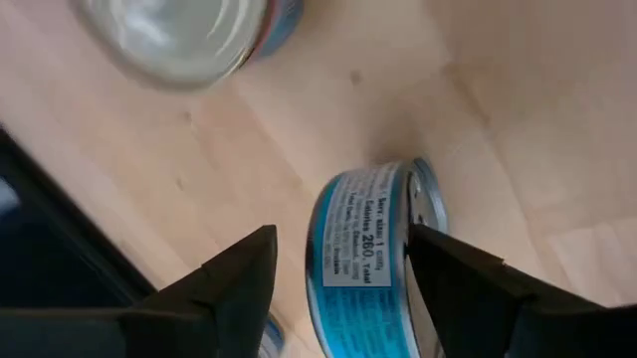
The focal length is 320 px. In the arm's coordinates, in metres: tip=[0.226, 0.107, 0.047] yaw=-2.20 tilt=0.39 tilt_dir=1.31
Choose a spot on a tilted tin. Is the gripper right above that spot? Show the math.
Tilted tin: pixel (373, 253)
Where the gripper would land: (350, 238)
Gap right in the image ≈ 0.010 m
Gap up in the image ≈ 0.008 m, after correcting for the viewing angle (in raw pixels, the point is below the landing spot)
Image right, in the arm's axes = (cos(yaw), sin(yaw)) = (cos(-2.20), sin(-2.20)) = (-0.589, -0.808)
Image up, in the arm's axes = (-sin(yaw), cos(yaw)) = (0.808, -0.589)
Move = gap right × image right + gap up × image up = 0.010 × (-0.589, -0.808) + 0.008 × (0.808, -0.589) = (0.001, -0.013) m
New position = tip + move = (0.226, 0.107) + (0.001, -0.013) = (0.227, 0.094) m
Length of the move = √(0.001² + (-0.013)²) = 0.013 m
Lined up (within 0.02 m)? 0.013 < 0.02, so yes
